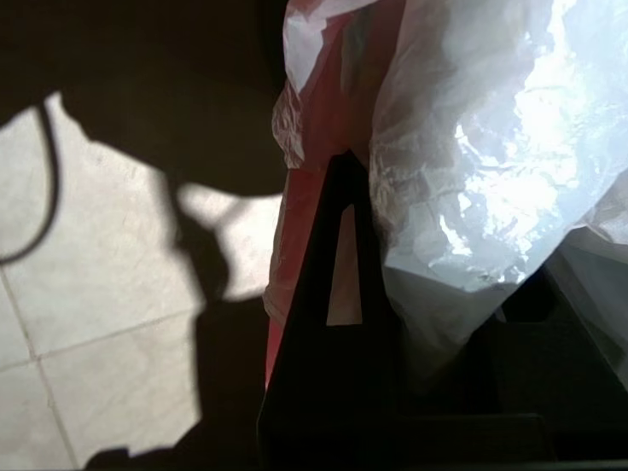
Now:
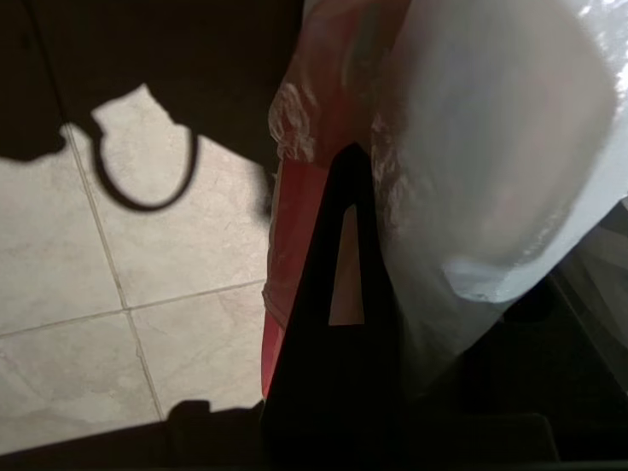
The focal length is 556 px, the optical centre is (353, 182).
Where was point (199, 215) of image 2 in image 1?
[108, 255]
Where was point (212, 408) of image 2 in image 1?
[131, 453]
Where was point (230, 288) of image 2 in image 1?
[144, 326]
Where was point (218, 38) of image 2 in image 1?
[118, 86]
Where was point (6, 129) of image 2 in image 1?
out of view
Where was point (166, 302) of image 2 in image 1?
[78, 347]
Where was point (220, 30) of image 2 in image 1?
[120, 78]
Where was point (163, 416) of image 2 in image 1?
[79, 468]
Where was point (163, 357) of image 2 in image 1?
[77, 405]
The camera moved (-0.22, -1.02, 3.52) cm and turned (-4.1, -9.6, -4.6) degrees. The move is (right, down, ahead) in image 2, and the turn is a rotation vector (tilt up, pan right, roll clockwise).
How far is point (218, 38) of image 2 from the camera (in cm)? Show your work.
In image 1: (118, 86)
Lens distortion: small
Without the rotation = (118, 86) rotated by (4.1, 9.6, 4.6) degrees = (228, 36)
Parallax in x = 228 - 218 = 10 px
Pixels from centre = 228 - 353 = -125 px
Depth = (focal length * move right - pixels from centre * move ahead) / parallax = (556 * (-0.22) - (-125) * 3.52) / 10 = (-122.32 - (-440)) / 10 = 317.68 / 10 = 31.8 cm
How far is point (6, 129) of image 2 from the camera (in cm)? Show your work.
In image 1: out of view, so can't triangulate
Estimated depth ~ 31.4 cm
